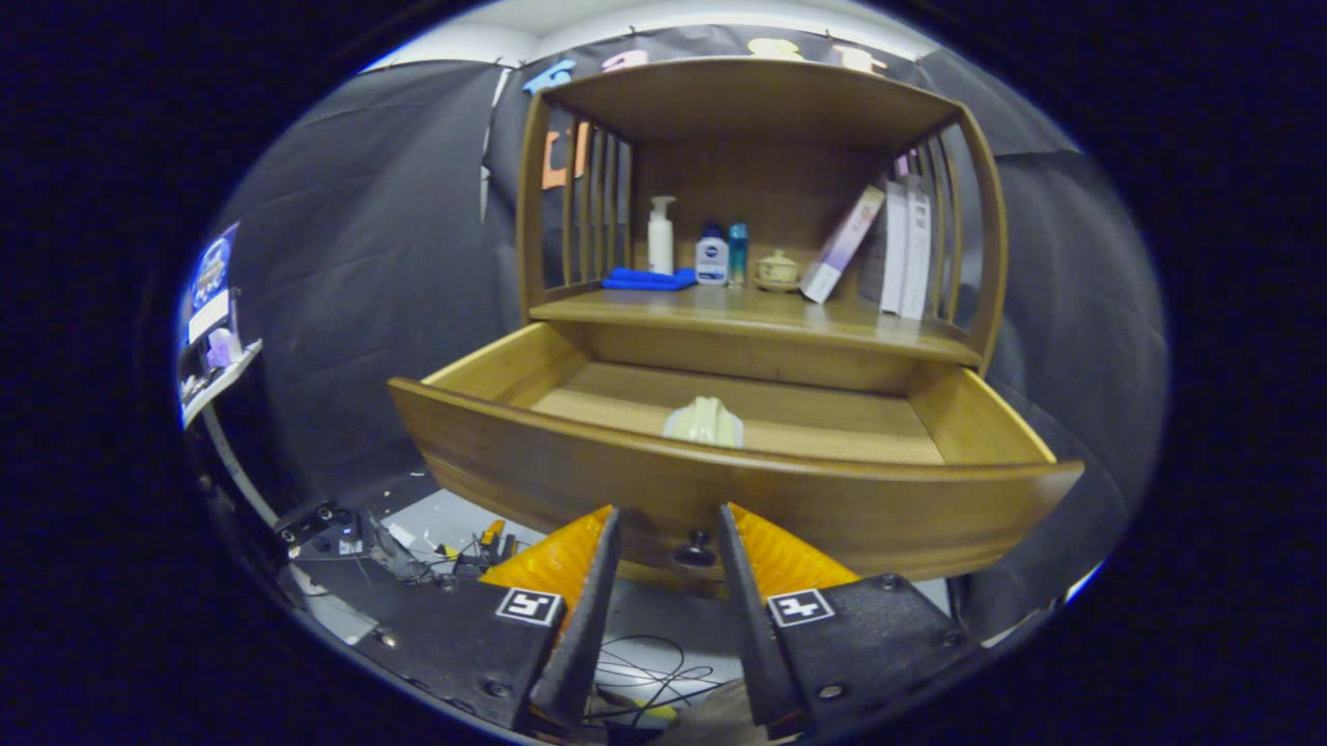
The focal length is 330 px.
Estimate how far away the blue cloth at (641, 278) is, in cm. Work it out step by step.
Physical span ≈ 15.8 cm
Opposite edges: (605, 278), (696, 280)
Span in the image = √((696 − 605)² + (280 − 278)²) = 91 px
Depth = focal length × physical span / span in the image = 330 × 15.8 / 91 = 57.3 cm
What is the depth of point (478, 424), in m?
0.180
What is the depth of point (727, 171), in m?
0.520
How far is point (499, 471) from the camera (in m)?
0.201
